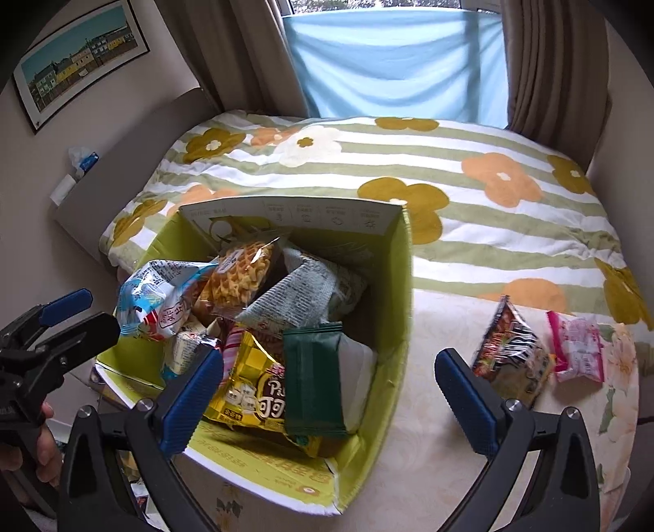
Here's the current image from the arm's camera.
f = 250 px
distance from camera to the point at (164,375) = 21.6 centimetres
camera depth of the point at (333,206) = 23.7 centimetres
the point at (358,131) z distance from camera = 85.0 centimetres
